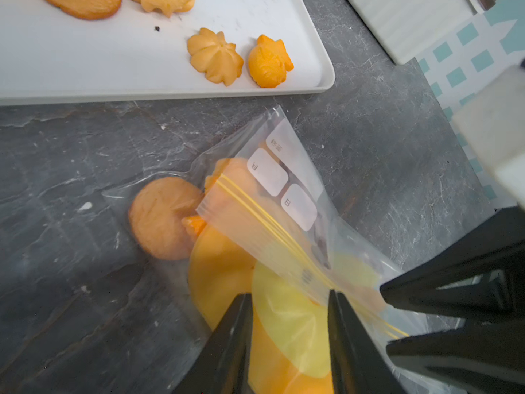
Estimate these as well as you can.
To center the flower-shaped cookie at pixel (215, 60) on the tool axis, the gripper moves 5.3 cm left and 7.3 cm up.
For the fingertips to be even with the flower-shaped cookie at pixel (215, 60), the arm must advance 13.0 cm.
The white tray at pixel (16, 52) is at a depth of 11.8 cm.
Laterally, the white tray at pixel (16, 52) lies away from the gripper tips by 13.1 cm left.
